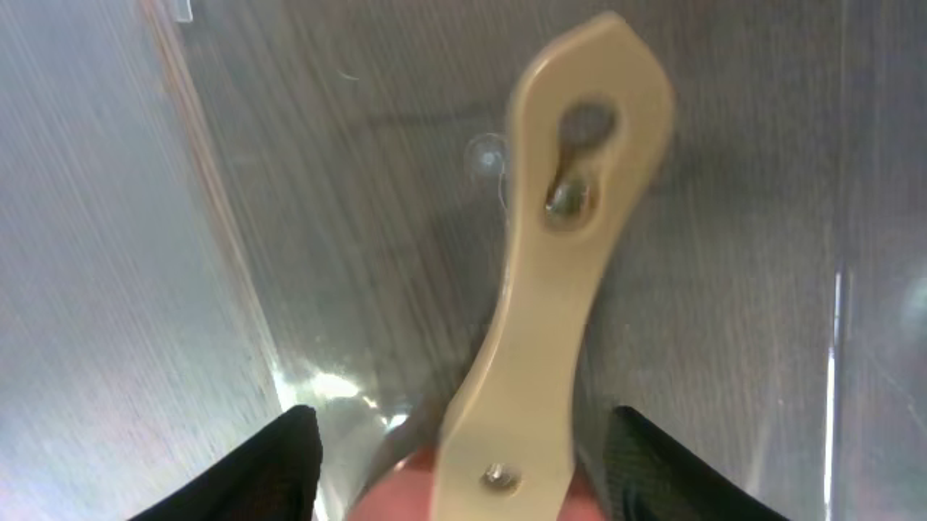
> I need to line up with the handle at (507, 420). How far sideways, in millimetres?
right by 12 mm
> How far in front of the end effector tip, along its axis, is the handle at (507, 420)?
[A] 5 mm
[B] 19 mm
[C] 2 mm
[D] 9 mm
B
